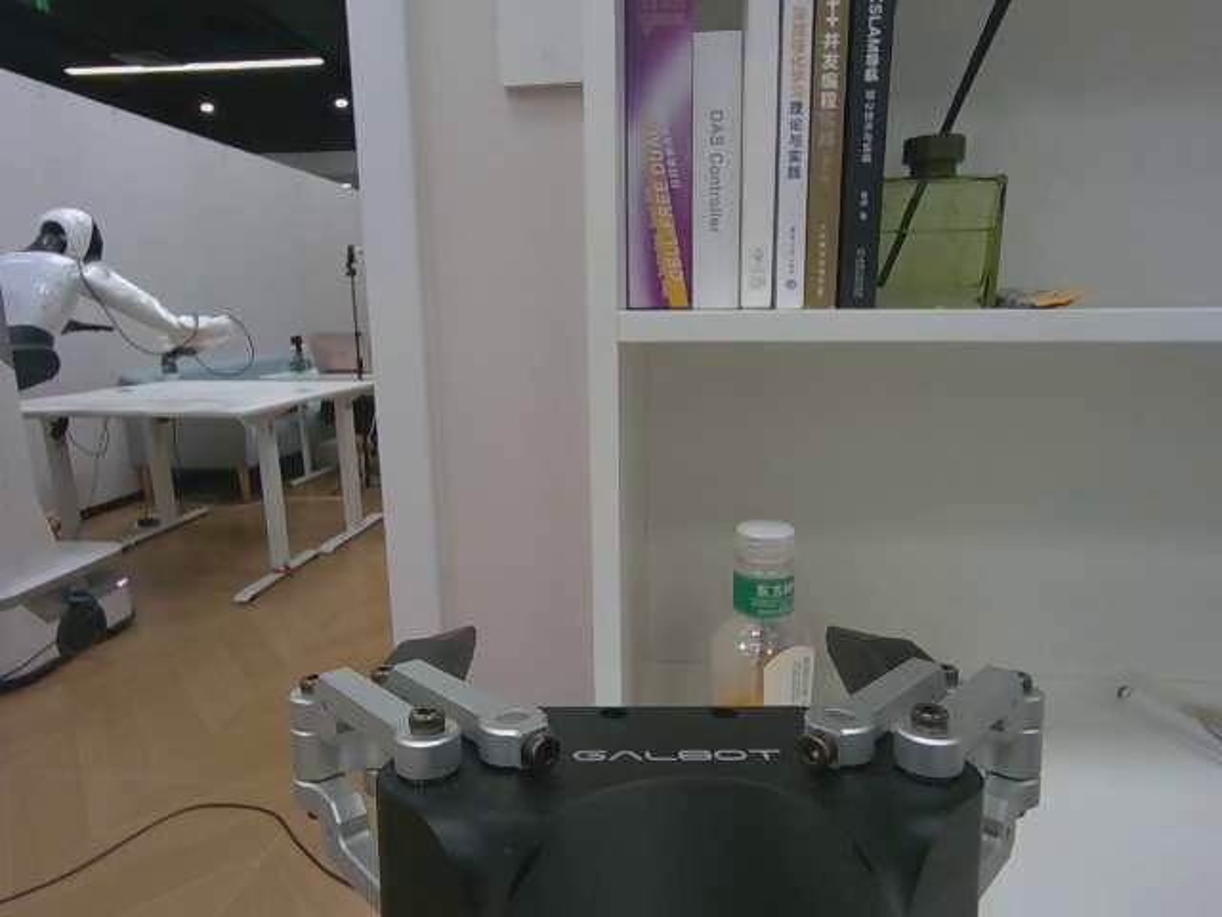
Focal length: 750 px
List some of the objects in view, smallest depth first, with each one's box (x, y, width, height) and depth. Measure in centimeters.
1. black book: [838, 0, 59, 308]; 44.3 cm
2. brown book: [806, 0, 44, 309]; 45.0 cm
3. purple book: [624, 0, 71, 309]; 46.2 cm
4. white book: [741, 0, 40, 309]; 46.6 cm
5. white book: [775, 0, 40, 309]; 47.6 cm
6. white book: [693, 0, 50, 309]; 47.8 cm
7. clear plastic bottle: [710, 520, 105, 187]; 48.9 cm
8. green glass diffuser bottle: [878, 134, 128, 175]; 51.9 cm
9. white pen: [1117, 671, 105, 84]; 62.8 cm
10. white table: [21, 378, 361, 226]; 289.8 cm

